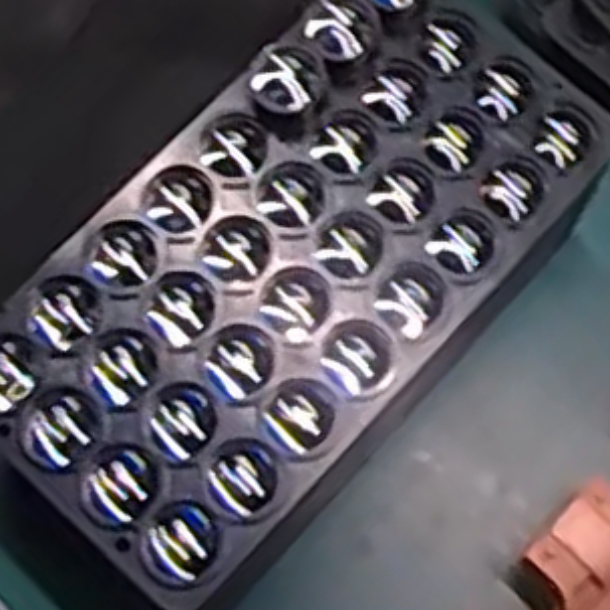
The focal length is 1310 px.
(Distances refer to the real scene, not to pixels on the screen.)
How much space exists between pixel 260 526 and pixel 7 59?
0.697 feet

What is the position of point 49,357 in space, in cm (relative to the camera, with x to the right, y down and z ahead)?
(-7.2, 1.5, 37.6)

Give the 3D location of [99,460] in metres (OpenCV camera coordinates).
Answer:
(-0.057, 0.043, 0.372)

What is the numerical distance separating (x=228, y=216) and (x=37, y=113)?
13.2 centimetres

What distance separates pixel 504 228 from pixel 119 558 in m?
0.15

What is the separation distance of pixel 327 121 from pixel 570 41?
0.418 feet

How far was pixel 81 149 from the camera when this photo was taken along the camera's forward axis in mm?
493

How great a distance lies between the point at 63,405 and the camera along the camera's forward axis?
374 mm

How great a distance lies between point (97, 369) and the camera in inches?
14.82

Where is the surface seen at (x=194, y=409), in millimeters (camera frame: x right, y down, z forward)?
(-31, 30, 375)

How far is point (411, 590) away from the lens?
1.455ft

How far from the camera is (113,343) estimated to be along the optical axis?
1.243 ft

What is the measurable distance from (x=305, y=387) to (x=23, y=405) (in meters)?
0.08

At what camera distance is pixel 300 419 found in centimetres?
37.3

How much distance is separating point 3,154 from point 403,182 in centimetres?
16.8

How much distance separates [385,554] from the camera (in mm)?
445

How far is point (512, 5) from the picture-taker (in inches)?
19.08

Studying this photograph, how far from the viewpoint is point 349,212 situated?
0.39 meters
